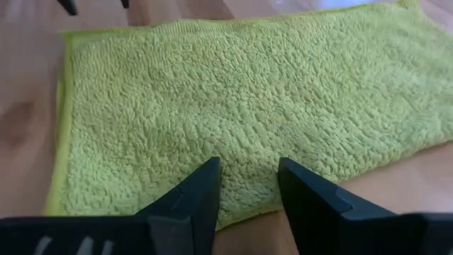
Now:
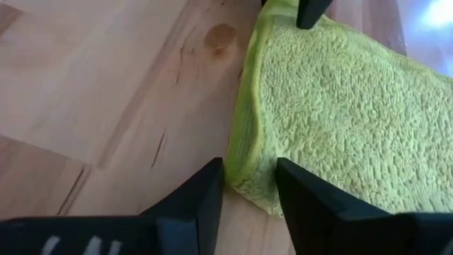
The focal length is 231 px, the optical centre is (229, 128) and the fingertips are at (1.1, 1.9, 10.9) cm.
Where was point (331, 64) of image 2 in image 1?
[156, 63]
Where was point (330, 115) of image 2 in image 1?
[171, 113]
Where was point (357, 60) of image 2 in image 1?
[182, 44]
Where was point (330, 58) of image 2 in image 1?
[153, 57]
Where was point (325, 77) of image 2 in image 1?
[155, 79]
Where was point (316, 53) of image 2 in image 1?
[134, 61]
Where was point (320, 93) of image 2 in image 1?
[153, 98]
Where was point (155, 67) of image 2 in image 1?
out of view
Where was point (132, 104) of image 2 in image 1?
out of view
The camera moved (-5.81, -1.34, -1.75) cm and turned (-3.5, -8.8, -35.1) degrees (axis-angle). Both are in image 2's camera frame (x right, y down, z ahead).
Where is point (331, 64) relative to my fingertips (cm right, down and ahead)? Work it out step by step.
Same point in image 1: (156, 63)
Lens distortion: small
With the camera's turn undone = (156, 63) rotated by (3.5, 8.8, 35.1) degrees = (244, 30)
Parallax in x = 244 - 331 = -87 px
Pixels from centre = 244 - 229 = 15 px
Depth = (focal length * move right - pixels from centre * move ahead) / parallax = (231 * (-5.81) - 15 * (-1.75)) / (-87) = (-1342.11 - (-26.25)) / (-87) = -1315.86 / (-87) = 15.1 cm
Right of the camera = (x - centre x) * depth / focal length = (331 - 229) * 15.1 / 231 = 6.7 cm
Down from the camera = (y - centre y) * depth / focal length = (64 - 128) * 15.1 / 231 = -4.2 cm
From the fingertips = (right, down, depth) - fingertips = (6.7, -4.2, 15.1) - (1.1, 1.9, 10.9) = (5.6, -6.1, 4.2) cm
Would closing now pinch that exact spot? no
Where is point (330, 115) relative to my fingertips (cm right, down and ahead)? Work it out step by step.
Same point in image 1: (171, 113)
Lens distortion: small
With the camera's turn undone = (171, 113) rotated by (3.5, 8.8, 35.1) degrees = (228, 80)
Parallax in x = 228 - 330 = -102 px
Pixels from centre = 228 - 229 = -1 px
Depth = (focal length * move right - pixels from centre * move ahead) / parallax = (231 * (-5.81) - (-1) * (-1.75)) / (-102) = (-1342.11 - 1.75) / (-102) = -1343.86 / (-102) = 13.2 cm
Right of the camera = (x - centre x) * depth / focal length = (330 - 229) * 13.2 / 231 = 5.8 cm
Down from the camera = (y - centre y) * depth / focal length = (115 - 128) * 13.2 / 231 = -0.7 cm
From the fingertips = (right, down, depth) - fingertips = (5.8, -0.7, 13.2) - (1.1, 1.9, 10.9) = (4.7, -2.6, 2.3) cm
Would closing now pinch that exact spot? no
